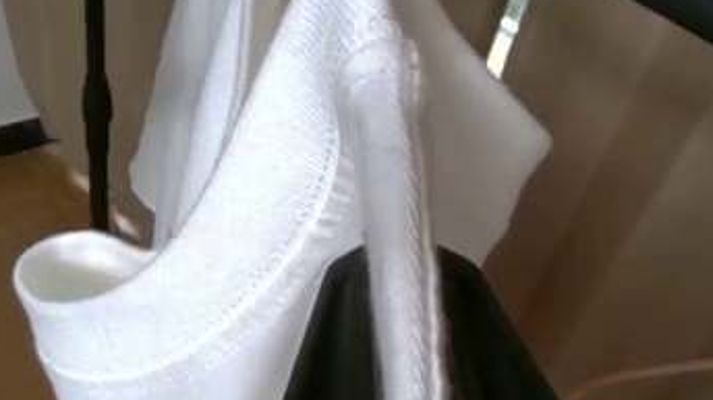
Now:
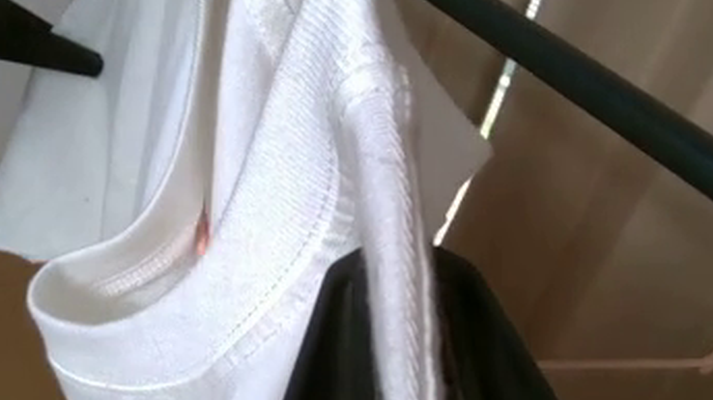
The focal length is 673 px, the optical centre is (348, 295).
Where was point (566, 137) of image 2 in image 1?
[604, 64]
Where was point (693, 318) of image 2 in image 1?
out of view
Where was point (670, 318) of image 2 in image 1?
out of view
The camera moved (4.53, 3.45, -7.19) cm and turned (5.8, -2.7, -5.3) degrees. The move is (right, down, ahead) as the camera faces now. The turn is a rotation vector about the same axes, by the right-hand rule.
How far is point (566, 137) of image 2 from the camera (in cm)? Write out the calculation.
In image 1: (604, 64)
Lens distortion: small
Without the rotation = (604, 64) rotated by (-5.8, 2.7, 5.3) degrees = (650, 160)
Shift in x = 650 - 566 = 84 px
Pixels from centre = 650 - 348 = 302 px
Depth = (focal length * move right - pixels from centre * move ahead) / shift = (673 * 4.53 - 302 * (-7.19)) / 84 = (3048.69 - (-2171.38)) / 84 = 5220.07 / 84 = 62.1 cm
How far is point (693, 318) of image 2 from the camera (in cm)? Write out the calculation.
In image 1: out of view, so can't triangulate
Estimated depth ~ 58.5 cm
